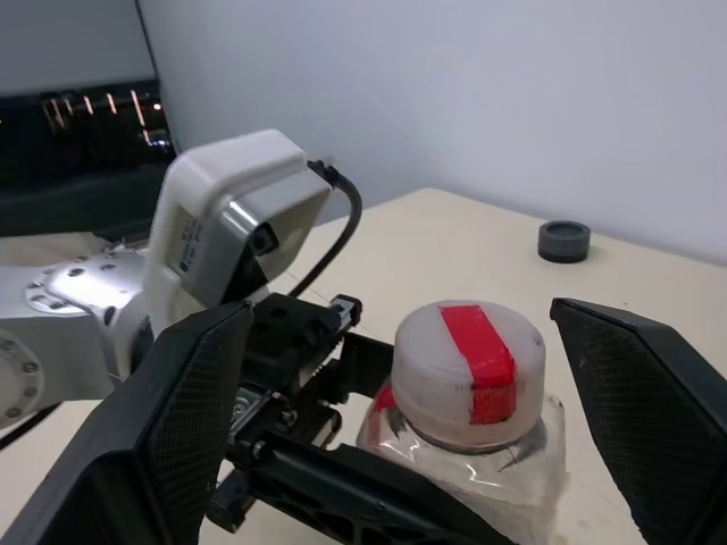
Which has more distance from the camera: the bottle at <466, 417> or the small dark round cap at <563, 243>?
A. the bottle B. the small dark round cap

B.

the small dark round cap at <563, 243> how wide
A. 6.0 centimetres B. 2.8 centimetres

A.

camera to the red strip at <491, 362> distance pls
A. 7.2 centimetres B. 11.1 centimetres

B.

